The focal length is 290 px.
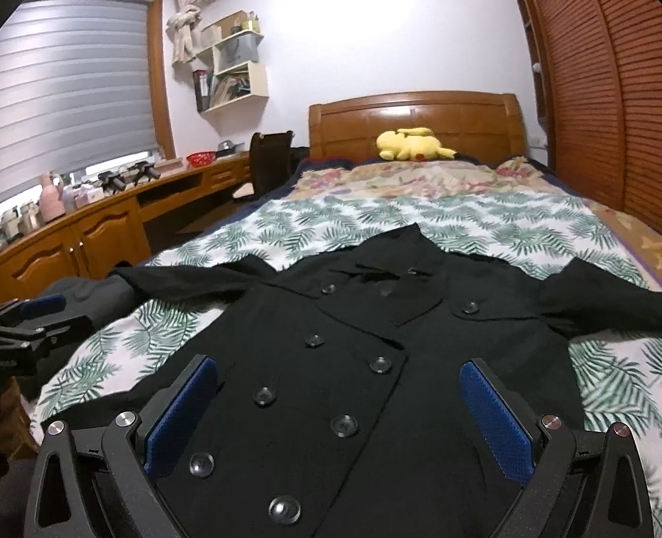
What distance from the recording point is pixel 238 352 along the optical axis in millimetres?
337

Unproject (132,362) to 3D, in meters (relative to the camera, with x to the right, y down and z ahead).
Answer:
(-0.291, 0.134, 0.338)

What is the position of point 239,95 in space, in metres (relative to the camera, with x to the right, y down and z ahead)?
(-0.699, -1.307, 1.844)

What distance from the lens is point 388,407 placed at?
23.9cm

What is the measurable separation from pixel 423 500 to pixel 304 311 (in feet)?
0.984

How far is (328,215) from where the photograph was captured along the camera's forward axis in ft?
2.963

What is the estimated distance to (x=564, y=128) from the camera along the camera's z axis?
0.996 m

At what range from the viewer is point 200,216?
5.448ft

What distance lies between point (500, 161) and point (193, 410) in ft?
6.125

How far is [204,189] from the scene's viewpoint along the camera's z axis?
1.601 metres

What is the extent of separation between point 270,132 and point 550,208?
2.044 metres

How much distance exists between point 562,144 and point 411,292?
1447 mm

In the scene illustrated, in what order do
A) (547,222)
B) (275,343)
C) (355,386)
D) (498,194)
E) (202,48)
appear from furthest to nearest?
(202,48) → (498,194) → (547,222) → (275,343) → (355,386)

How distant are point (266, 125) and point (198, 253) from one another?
172.5cm

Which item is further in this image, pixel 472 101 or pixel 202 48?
pixel 202 48

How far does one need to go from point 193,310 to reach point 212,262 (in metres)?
0.241

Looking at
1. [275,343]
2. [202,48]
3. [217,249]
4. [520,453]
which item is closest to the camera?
[520,453]

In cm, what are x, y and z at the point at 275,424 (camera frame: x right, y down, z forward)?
(-5.1, 14.0, 23.4)

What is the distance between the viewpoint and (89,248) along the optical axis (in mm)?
913

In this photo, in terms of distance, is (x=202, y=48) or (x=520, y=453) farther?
(x=202, y=48)

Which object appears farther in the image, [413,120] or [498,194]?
[413,120]

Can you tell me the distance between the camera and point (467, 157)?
1483mm

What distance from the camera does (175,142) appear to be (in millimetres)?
1770
